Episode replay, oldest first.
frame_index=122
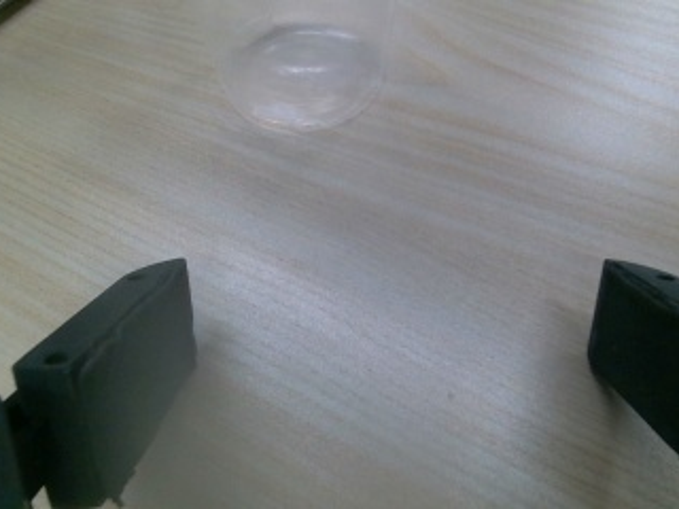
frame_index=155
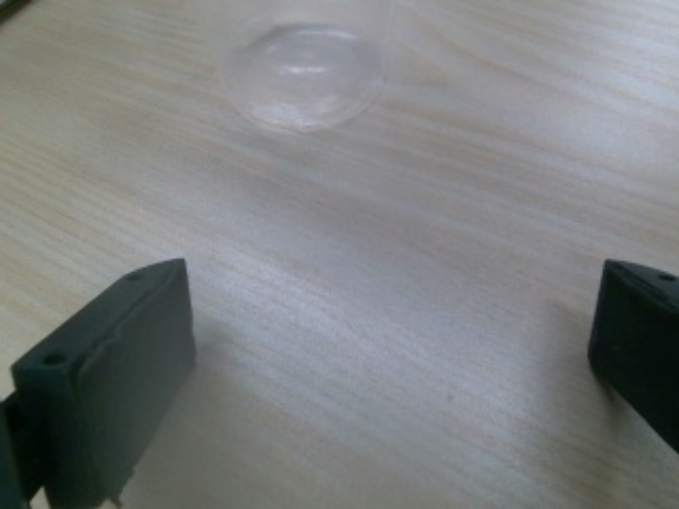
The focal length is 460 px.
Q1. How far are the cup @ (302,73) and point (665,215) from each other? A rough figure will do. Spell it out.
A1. Eleven centimetres.

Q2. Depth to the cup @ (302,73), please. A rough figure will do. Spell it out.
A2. Fifteen centimetres.

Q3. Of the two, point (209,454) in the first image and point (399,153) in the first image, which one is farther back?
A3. Point (399,153) in the first image.

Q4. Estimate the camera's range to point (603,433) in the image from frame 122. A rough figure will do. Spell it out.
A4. Ten centimetres.

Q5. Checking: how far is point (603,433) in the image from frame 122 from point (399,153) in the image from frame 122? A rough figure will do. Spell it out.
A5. Nine centimetres.

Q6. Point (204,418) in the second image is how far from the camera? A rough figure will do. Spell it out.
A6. Ten centimetres.

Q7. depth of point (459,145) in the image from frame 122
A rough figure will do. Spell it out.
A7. Thirteen centimetres.

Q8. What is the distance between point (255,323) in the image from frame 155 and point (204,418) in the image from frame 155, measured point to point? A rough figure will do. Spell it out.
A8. Two centimetres.

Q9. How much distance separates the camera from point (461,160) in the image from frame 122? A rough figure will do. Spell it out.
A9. Thirteen centimetres.

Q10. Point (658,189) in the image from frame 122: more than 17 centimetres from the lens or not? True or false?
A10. False.

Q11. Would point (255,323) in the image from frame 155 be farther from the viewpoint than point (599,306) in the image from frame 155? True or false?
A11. True.

